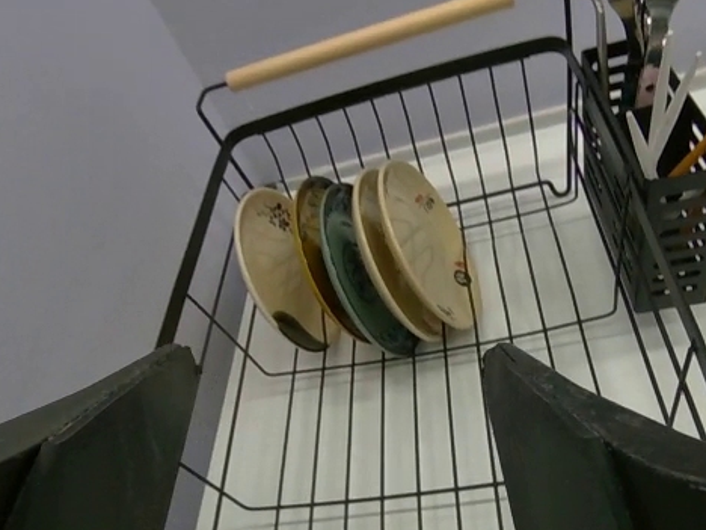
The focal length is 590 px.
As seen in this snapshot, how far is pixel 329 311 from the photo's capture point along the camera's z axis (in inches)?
17.11

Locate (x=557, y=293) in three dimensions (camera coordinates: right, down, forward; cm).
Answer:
(17.2, 2.4, 49.4)

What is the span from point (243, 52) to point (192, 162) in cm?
13.7

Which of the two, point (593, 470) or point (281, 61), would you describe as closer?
point (593, 470)

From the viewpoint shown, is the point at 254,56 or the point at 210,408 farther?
the point at 254,56

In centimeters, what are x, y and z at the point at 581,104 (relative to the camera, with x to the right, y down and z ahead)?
(19.2, -13.4, 49.5)

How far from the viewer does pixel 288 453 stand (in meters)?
0.476

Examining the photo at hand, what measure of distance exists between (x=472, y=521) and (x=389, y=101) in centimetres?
45.8

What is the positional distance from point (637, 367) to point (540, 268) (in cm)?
12.5

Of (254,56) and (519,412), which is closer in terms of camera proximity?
(519,412)

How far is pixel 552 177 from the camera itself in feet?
1.939

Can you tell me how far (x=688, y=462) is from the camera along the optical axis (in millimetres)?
68

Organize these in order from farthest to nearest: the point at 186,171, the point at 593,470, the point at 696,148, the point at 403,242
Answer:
the point at 186,171 > the point at 403,242 > the point at 696,148 > the point at 593,470

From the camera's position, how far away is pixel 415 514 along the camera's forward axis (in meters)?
0.408

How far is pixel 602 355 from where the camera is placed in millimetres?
443

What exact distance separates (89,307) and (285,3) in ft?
1.210

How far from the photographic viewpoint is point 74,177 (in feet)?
1.528

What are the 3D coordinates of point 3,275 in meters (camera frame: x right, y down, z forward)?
(-0.229, 0.007, 0.387)

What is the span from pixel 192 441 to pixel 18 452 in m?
0.475

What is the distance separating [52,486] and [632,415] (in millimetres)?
87

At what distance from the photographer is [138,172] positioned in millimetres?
541

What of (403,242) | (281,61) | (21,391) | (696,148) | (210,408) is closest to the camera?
(696,148)

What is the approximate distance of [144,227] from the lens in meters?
0.535
